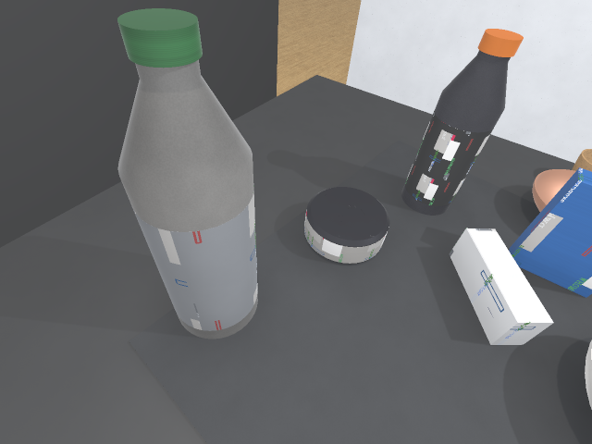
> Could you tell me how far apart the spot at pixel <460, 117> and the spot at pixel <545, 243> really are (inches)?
5.7
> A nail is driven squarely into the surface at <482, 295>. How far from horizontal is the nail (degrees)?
0
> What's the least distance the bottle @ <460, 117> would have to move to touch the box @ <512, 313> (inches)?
2.3
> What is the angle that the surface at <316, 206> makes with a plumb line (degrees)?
89
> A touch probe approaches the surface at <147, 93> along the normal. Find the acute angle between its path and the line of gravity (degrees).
63
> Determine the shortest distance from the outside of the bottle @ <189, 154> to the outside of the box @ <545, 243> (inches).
10.3
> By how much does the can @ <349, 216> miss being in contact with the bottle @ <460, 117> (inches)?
2.2
